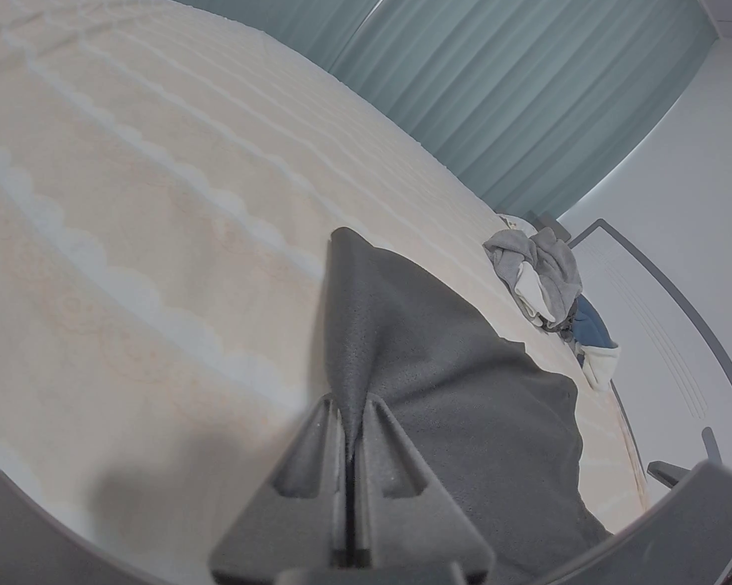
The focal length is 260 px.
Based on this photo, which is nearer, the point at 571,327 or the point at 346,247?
the point at 346,247

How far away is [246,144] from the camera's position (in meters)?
0.18

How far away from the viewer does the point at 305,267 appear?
14.6 centimetres

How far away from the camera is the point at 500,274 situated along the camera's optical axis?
0.43 m

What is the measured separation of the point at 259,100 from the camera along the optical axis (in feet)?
0.79

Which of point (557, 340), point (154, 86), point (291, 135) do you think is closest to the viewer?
point (154, 86)

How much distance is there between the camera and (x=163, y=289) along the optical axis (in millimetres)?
85

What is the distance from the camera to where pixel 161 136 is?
0.12 m

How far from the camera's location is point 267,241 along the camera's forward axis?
137mm

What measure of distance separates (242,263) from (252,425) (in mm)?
74

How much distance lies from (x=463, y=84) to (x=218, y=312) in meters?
1.61

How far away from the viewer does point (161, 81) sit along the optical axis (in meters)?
0.15

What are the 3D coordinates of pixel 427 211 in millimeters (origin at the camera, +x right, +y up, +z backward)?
(95, 121, -376)

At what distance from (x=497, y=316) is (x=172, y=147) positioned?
36.4 cm

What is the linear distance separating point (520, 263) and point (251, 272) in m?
0.48

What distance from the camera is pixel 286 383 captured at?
101 millimetres

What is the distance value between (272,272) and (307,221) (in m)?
0.06

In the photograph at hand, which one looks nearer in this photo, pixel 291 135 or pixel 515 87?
pixel 291 135

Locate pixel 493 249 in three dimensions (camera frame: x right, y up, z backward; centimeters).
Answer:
(26.1, 8.4, -49.6)

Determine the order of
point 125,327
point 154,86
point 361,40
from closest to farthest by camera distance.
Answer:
point 125,327 < point 154,86 < point 361,40

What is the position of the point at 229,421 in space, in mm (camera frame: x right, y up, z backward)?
(-46, -46, -78)

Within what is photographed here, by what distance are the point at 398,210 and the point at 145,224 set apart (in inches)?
10.17

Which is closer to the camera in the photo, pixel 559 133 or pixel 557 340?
pixel 557 340
